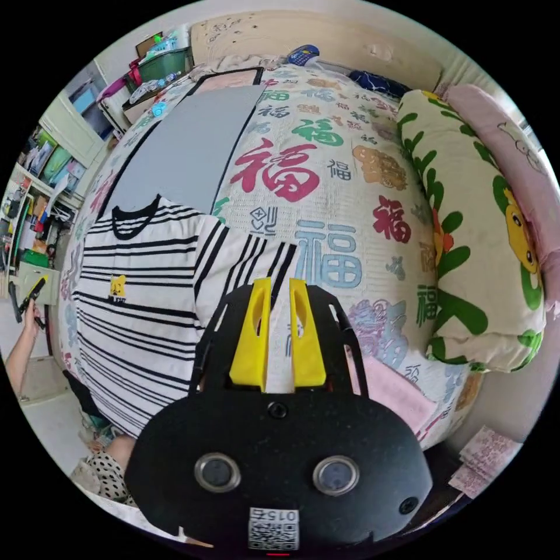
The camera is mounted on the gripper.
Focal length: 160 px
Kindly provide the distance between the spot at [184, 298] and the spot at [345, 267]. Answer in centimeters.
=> Approx. 40.6 cm.
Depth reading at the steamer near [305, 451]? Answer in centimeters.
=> No steamer in view.
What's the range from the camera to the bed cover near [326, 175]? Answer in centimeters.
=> Approx. 42.2 cm.
